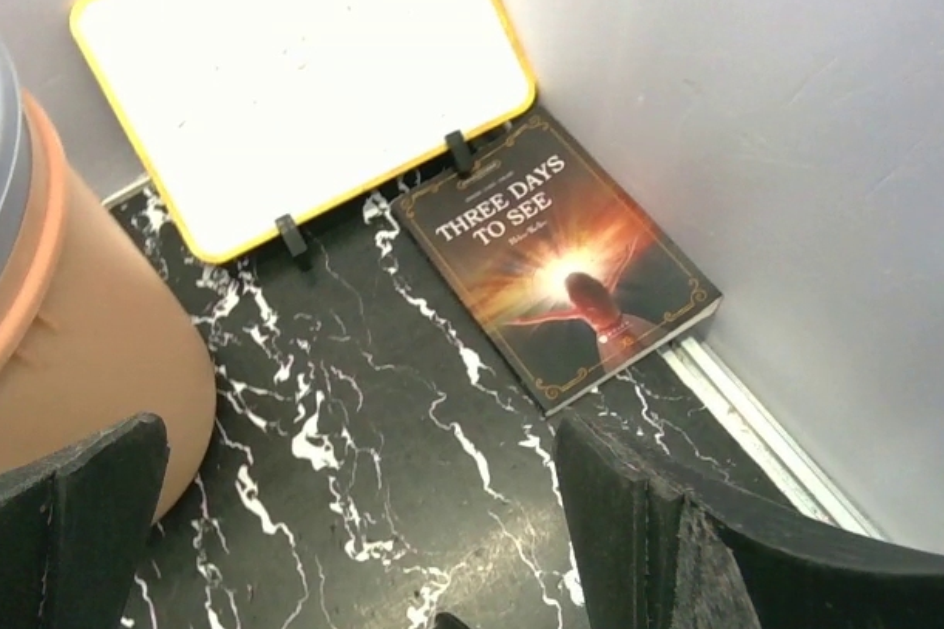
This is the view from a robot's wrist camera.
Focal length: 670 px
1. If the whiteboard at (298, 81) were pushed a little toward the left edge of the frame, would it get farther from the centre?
Yes
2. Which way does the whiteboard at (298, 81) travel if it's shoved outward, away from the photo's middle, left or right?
Left
